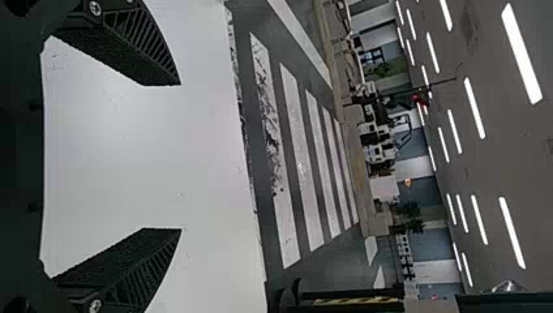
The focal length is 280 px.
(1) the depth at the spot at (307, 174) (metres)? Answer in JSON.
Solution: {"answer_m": 3.51}
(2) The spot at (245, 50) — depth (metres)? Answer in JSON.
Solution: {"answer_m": 2.64}
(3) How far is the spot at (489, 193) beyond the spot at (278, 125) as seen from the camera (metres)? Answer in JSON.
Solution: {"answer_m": 2.92}
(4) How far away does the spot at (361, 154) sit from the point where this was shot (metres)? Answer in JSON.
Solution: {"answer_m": 8.04}
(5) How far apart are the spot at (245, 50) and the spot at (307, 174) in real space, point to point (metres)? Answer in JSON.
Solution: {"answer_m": 1.63}
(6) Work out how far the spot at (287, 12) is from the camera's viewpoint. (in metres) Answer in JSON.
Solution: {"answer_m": 4.38}
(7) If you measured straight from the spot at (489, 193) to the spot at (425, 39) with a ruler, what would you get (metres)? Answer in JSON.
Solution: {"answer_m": 5.31}
